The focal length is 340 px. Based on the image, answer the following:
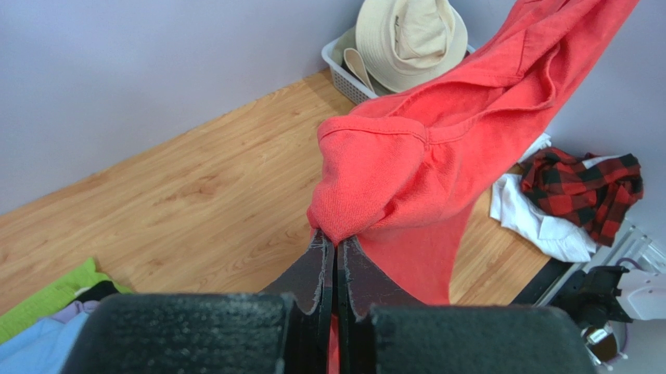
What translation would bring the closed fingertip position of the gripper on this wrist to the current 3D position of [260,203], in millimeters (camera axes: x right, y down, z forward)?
(-157, 8, 543)

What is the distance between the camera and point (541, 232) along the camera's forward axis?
2.287 ft

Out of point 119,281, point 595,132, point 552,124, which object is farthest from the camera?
point 552,124

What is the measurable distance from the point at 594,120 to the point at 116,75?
93.9 centimetres

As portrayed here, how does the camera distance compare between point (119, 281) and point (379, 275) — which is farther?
point (119, 281)

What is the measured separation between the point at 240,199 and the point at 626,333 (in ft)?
2.622

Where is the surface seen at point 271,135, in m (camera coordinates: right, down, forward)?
(-0.151, -0.125, 0.777)

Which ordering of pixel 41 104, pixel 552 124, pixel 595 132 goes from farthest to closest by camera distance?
1. pixel 552 124
2. pixel 595 132
3. pixel 41 104

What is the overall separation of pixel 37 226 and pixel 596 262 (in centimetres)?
111.5

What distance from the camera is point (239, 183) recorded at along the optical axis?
2.321 feet

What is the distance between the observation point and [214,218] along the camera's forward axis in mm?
663

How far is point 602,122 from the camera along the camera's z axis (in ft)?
2.326

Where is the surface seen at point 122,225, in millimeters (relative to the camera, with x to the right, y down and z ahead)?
(-406, 67, 632)

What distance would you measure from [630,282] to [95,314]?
0.705 metres

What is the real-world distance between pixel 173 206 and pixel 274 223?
20.2cm

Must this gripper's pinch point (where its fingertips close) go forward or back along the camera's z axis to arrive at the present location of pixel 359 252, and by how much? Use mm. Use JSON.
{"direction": "back", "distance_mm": 40}

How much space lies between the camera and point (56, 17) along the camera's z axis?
446 millimetres

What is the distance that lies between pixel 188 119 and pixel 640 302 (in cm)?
87.6

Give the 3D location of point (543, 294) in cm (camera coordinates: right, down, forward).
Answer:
(41.5, 21.1, 67.5)

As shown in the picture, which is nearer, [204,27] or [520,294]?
[204,27]

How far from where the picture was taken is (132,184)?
0.674m

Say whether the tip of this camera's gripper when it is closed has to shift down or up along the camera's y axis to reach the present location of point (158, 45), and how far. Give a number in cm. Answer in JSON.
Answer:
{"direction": "up", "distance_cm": 26.2}

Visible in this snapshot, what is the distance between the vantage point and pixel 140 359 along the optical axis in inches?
1.16

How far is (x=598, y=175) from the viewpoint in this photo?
67.2 cm

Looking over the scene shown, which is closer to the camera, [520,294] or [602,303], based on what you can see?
[602,303]

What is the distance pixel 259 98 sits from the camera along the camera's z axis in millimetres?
827

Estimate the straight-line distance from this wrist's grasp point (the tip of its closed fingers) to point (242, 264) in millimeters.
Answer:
522
